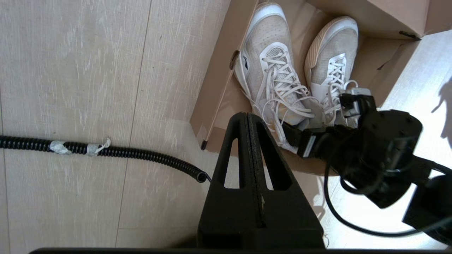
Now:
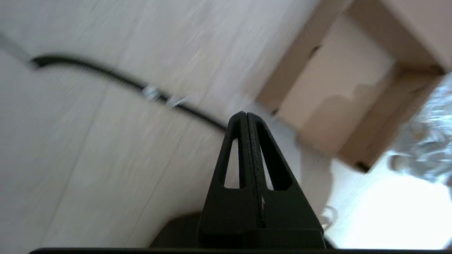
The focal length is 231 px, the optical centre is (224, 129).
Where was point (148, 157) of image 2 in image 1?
[93, 211]
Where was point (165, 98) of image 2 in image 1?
[84, 146]
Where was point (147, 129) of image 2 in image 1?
[78, 184]
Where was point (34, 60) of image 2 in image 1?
out of view
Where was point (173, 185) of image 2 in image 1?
[134, 229]
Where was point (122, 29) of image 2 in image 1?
out of view
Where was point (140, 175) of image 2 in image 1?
[92, 231]
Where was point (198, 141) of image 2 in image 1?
[145, 179]
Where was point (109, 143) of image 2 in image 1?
[40, 211]
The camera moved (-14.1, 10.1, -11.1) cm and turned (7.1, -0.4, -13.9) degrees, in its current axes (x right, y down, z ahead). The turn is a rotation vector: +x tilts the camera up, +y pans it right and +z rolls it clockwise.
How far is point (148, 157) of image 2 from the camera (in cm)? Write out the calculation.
In image 1: (93, 211)
Lens distortion: small
With the camera's turn undone = (93, 211) rotated by (-7.1, 0.4, 13.9) degrees = (69, 208)
Parallax in x = 69 − 148 = -79 px
Pixels from centre = 69 − 224 = -155 px
Depth = (focal length × move right − pixels from centre × move ahead) / parallax = (231 × (-14.1) − (-155) × (-11.1)) / (-79) = (-3257.1 − 1720.5) / (-79) = -4977.6 / (-79) = 63.0 cm
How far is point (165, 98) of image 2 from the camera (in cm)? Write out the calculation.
In image 1: (84, 146)
Lens distortion: small
With the camera's turn undone = (84, 146) rotated by (-7.1, 0.4, 13.9) degrees = (82, 140)
Parallax in x = 82 − 165 = -83 px
Pixels from centre = 82 − 224 = -142 px
Depth = (focal length × move right − pixels from centre × move ahead) / parallax = (231 × (-14.1) − (-142) × (-11.1)) / (-83) = (-3257.1 − 1576.2) / (-83) = -4833.3 / (-83) = 58.2 cm
